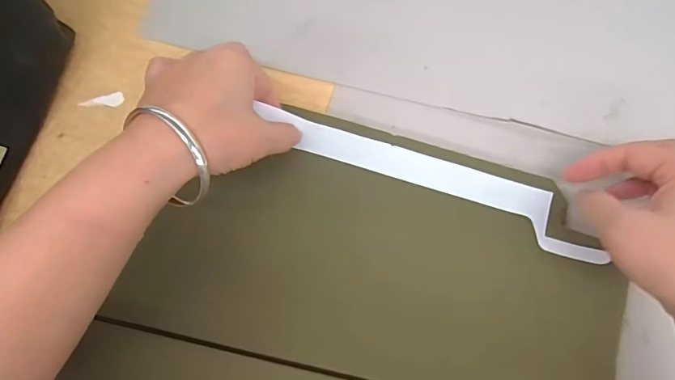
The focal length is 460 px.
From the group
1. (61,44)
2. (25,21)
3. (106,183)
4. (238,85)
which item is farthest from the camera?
(61,44)

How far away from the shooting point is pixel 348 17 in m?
0.363

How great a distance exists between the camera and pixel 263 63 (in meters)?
0.351

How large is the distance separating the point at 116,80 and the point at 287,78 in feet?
0.429

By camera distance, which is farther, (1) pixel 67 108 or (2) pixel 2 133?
(1) pixel 67 108

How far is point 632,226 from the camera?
246 mm

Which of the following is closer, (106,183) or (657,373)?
(106,183)

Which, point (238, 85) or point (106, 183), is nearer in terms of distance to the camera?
point (106, 183)

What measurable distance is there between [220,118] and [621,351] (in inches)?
11.72

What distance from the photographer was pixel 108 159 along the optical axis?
8.72 inches

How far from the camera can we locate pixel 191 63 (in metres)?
0.270

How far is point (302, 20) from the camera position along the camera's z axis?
1.192 ft

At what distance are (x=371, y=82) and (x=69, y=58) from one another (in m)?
0.231

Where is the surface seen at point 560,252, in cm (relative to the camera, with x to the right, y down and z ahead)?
(15.0, 4.2, 31.1)

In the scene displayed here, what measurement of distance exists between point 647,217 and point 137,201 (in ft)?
0.865

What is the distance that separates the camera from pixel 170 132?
0.237 m

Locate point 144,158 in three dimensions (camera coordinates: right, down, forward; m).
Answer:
(-0.095, -0.015, 0.227)

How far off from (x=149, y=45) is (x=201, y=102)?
0.151 metres

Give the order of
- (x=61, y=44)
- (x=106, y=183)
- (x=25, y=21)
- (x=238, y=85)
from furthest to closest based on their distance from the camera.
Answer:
(x=61, y=44) → (x=25, y=21) → (x=238, y=85) → (x=106, y=183)

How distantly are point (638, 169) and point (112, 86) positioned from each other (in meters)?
0.365

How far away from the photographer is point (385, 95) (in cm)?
35.2

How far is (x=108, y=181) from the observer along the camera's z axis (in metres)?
0.219

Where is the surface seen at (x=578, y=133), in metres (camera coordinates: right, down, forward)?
(0.178, -0.041, 0.340)
